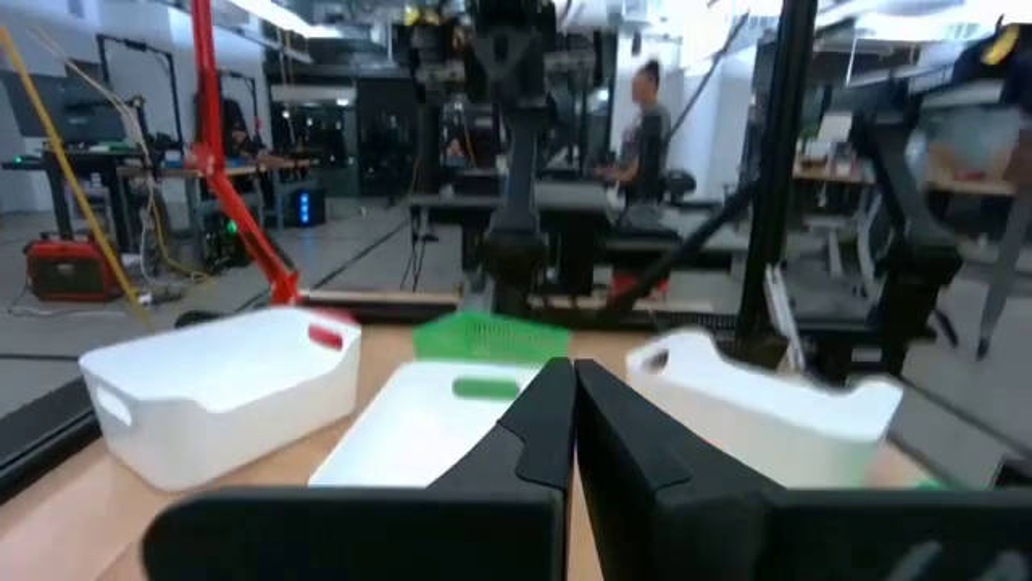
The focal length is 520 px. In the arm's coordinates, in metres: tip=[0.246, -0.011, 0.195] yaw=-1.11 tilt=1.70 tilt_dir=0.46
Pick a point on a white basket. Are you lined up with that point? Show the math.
White basket: at (242, 402)
Where the gripper would land if it went straight down: below the image
Offset right in the image ≈ -0.220 m
Offset up in the image ≈ 0.269 m
Image right, in the arm's axes = (cos(yaw), sin(yaw)) = (cos(-1.11), sin(-1.11)) = (0.445, -0.896)
Image up, in the arm's axes = (-sin(yaw), cos(yaw)) = (0.896, 0.445)
Move = offset right × image right + offset up × image up = -0.220 × (0.445, -0.896) + 0.269 × (0.896, 0.445) = (0.143, 0.317) m
New position = tip + move = (0.246, -0.011) + (0.143, 0.317) = (0.389, 0.306) m
Distance to move = √(0.143² + 0.317²) = 0.348 m
Lined up (within 0.02 m)? 0.348 ≥ 0.02, so no
